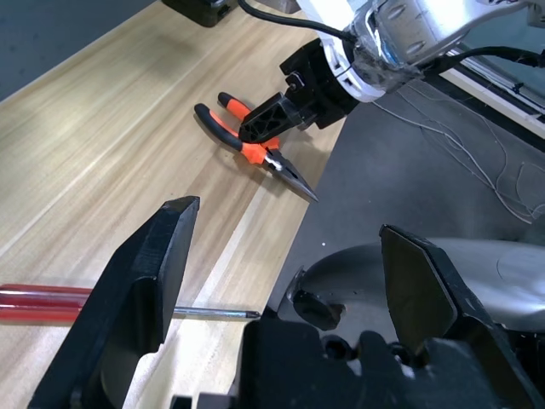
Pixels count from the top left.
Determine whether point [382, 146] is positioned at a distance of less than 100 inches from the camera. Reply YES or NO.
YES
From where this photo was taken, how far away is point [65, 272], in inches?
9.9 inches
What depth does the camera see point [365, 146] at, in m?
1.328 meters
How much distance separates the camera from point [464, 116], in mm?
1762 millimeters
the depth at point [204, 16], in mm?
429 millimeters
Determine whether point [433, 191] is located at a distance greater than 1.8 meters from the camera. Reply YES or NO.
NO
